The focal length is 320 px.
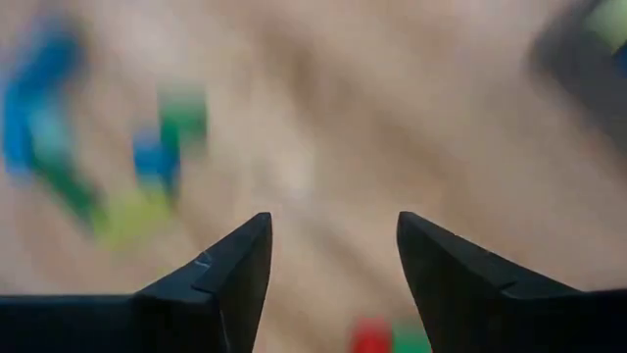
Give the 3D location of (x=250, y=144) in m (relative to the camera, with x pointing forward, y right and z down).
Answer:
(0.252, -0.048, -0.024)

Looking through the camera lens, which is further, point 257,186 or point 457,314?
point 257,186

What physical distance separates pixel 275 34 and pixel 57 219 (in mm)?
253

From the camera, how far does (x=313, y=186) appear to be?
0.828 feet

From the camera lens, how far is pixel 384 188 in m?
0.25

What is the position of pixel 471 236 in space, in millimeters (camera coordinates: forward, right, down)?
(245, 124, 48)

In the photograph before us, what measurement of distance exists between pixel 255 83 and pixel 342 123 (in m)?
0.07

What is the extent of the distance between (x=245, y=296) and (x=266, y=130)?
0.613ft

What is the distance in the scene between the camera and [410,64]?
0.750 ft

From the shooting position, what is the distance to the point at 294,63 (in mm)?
238

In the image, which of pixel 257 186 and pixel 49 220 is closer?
pixel 257 186

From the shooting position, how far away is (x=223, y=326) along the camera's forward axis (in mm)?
60

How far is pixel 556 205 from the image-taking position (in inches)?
9.19

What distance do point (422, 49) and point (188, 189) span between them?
21.1 centimetres

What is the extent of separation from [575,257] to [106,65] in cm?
39.5

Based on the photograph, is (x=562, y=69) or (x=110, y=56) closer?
(x=562, y=69)

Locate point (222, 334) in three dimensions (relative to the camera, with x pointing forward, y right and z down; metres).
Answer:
(0.060, -0.017, 0.030)

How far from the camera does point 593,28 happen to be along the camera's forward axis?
0.21 meters

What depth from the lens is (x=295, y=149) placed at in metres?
0.25

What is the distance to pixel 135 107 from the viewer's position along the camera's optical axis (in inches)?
10.14

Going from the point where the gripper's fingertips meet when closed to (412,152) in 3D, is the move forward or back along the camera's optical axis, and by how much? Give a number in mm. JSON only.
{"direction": "forward", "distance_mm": 130}

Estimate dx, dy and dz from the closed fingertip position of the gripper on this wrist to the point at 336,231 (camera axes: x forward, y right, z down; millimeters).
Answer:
(147, 10, 27)

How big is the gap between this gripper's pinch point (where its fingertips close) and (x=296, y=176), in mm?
146

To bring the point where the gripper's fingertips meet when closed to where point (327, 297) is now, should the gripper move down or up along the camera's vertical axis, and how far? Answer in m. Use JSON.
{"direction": "down", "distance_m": 0.084}

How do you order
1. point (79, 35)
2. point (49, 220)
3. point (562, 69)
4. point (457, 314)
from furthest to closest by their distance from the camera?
point (49, 220) > point (79, 35) > point (562, 69) > point (457, 314)

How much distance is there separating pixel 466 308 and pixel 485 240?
0.20 meters

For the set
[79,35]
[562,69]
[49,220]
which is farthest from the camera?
[49,220]
